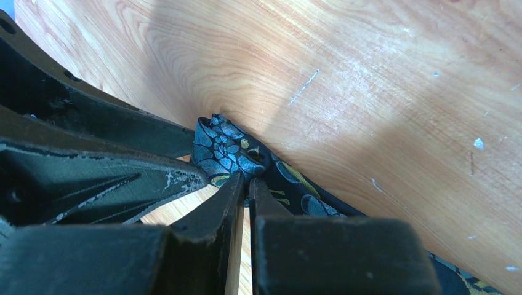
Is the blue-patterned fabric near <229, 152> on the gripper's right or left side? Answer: Left
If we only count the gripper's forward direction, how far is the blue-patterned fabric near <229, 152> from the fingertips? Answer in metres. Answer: ~0.011 m
